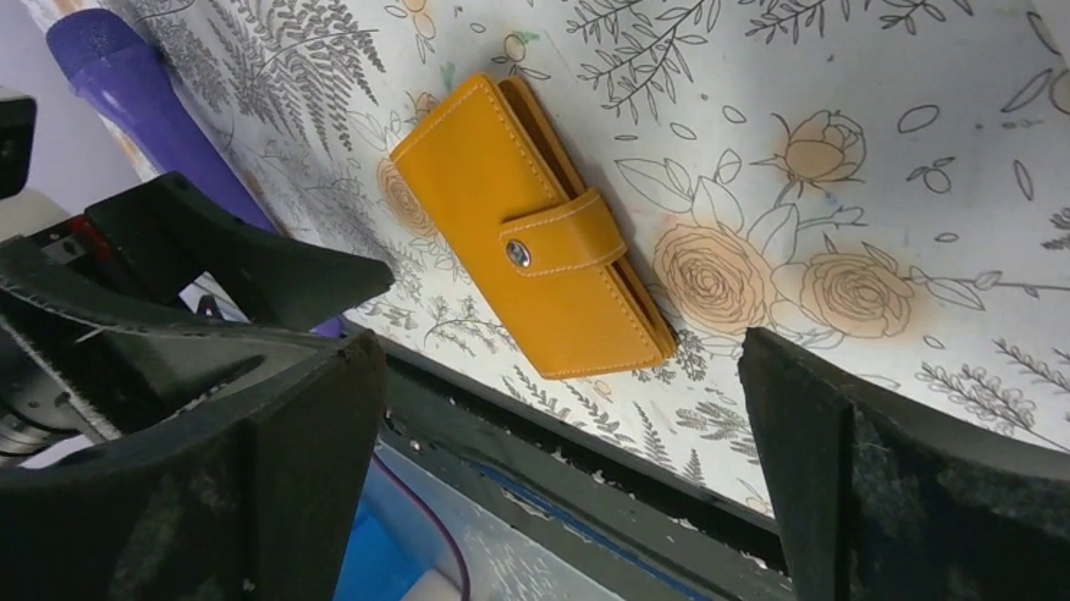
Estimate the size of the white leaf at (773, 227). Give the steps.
Real size ≈ 1.2 cm
Opposite edges: (762, 216), (795, 249)
Size in pixels = √((795 - 762)² + (249 - 216)²) = 47 px
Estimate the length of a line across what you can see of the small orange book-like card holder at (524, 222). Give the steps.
Real size ≈ 10.4 cm
Opposite edges: (445, 102), (623, 369)
Size in pixels = √((623 - 445)² + (369 - 102)²) = 321 px
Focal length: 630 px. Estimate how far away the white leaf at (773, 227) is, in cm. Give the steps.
Distance = focal length · real size / size in pixels = 630 · 1.2 / 47 = 16.1 cm
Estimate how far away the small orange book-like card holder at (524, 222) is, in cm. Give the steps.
Distance = focal length · real size / size in pixels = 630 · 10.4 / 321 = 20.4 cm
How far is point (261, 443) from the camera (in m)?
0.088
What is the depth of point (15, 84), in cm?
57.0
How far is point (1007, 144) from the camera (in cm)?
11.4
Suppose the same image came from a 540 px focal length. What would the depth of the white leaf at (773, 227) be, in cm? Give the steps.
Distance = focal length · real size / size in pixels = 540 · 1.2 / 47 = 13.8 cm
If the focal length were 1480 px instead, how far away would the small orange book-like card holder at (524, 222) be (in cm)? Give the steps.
Distance = focal length · real size / size in pixels = 1480 · 10.4 / 321 = 48.0 cm
